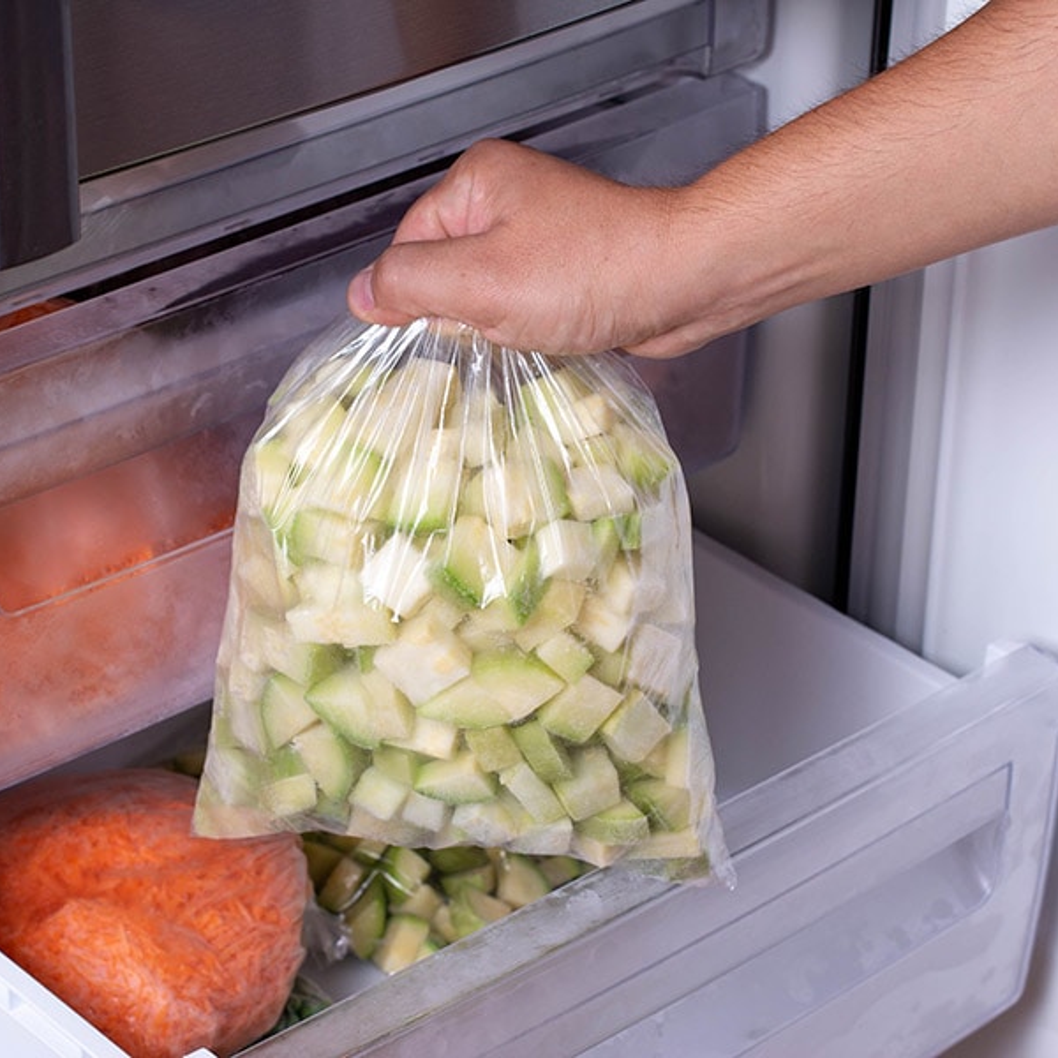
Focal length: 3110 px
Question: the clear plastic bag at (461, 612), width
Answer in a sentence.
Answer: The physical width of the clear plastic bag at (461, 612) comes out to 19.2 cm.

Question: How much distance lies between the clear plastic bag at (461, 612) and the freezer compartment at (143, 459), point to point? Answer in a sentence.
Answer: The straight-line distance between the clear plastic bag at (461, 612) and the freezer compartment at (143, 459) is 15.6 cm.

Question: What's the camera depth reading for the clear plastic bag at (461, 612)? Answer in a sentence.
Answer: From where the picture was taken, the clear plastic bag at (461, 612) is about 116.4 cm away.

